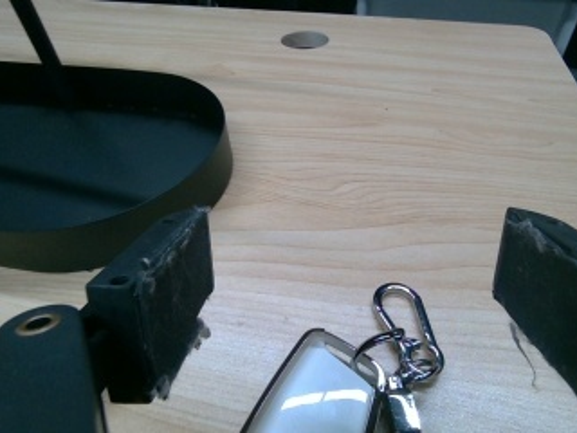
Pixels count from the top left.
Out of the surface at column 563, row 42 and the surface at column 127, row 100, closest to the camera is the surface at column 127, row 100.
